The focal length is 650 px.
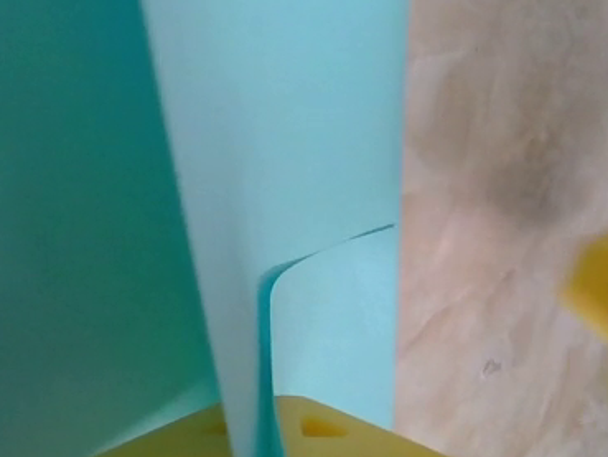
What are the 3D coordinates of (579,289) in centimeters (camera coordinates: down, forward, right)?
(1.3, 13.9, 5.7)

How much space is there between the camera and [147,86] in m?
0.08

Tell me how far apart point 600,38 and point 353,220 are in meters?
0.13

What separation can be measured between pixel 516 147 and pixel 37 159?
0.14 m

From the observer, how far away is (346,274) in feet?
0.43

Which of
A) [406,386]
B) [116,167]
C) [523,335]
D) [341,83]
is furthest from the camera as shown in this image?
[523,335]

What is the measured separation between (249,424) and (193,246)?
0.092 feet

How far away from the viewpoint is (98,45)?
76mm

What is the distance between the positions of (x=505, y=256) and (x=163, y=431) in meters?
0.13

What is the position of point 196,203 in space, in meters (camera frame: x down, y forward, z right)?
(-0.004, 0.095, -0.016)

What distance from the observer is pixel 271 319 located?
115 millimetres

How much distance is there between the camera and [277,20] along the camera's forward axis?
98 mm

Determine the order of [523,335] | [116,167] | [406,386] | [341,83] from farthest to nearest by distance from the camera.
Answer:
[523,335]
[406,386]
[341,83]
[116,167]

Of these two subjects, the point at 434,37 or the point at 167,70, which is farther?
the point at 434,37

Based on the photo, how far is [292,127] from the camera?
4.20 inches

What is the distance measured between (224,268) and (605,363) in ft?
0.88

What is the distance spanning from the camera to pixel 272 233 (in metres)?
0.11

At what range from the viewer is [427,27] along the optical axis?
5.09 inches

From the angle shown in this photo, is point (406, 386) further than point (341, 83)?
Yes

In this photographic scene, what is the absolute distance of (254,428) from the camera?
3.16 inches

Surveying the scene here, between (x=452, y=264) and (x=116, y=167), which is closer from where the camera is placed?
(x=116, y=167)

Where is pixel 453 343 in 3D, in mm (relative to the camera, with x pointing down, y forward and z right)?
(31, 178, 40)

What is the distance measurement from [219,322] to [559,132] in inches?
5.35
